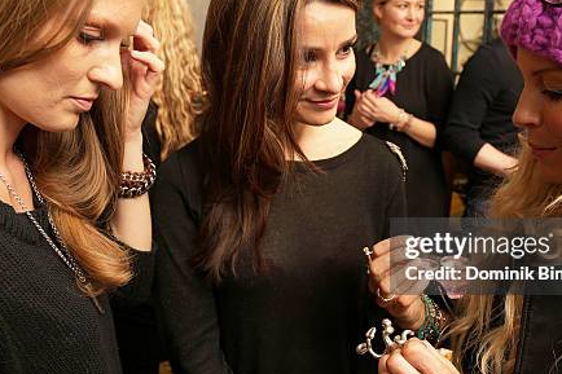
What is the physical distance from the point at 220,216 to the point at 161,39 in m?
1.06

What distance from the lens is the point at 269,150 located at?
109 cm

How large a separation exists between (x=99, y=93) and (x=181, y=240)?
0.34m

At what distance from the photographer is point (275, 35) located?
100cm

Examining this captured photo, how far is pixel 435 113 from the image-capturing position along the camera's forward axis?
2.40 meters

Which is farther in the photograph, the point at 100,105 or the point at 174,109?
the point at 174,109

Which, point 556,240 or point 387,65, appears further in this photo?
point 387,65

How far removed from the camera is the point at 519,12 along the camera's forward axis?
856 millimetres

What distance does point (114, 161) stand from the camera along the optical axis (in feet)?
3.54

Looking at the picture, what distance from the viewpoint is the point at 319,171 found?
1.15 metres

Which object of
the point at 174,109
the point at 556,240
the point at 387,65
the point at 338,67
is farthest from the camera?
the point at 387,65

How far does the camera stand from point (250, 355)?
3.82 feet

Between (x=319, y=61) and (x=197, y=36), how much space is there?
11.0 ft

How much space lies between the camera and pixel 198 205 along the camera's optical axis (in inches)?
44.3

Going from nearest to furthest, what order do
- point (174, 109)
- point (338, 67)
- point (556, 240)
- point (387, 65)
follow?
point (556, 240)
point (338, 67)
point (174, 109)
point (387, 65)

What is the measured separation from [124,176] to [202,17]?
347cm

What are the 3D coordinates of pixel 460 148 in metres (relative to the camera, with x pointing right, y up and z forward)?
(0.72, 0.16, 2.20)

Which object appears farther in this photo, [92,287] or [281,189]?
[281,189]

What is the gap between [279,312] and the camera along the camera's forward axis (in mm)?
1133

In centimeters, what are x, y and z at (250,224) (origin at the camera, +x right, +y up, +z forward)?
(-6, -7, 110)

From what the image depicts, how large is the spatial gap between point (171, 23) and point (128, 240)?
110cm

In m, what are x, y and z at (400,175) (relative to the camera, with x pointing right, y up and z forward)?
(0.27, 0.03, 1.22)

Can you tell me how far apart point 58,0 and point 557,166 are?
797 millimetres
